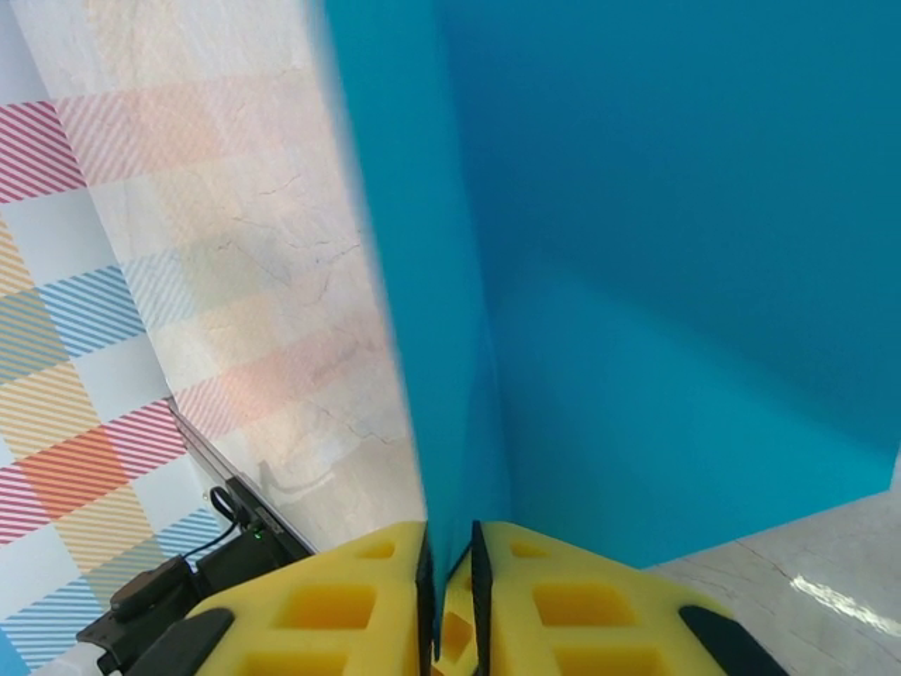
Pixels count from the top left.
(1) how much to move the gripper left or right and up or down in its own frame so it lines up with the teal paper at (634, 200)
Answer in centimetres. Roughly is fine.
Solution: 4 cm to the right; 5 cm up
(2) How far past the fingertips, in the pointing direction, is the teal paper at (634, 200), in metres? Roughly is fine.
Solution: About 0.04 m
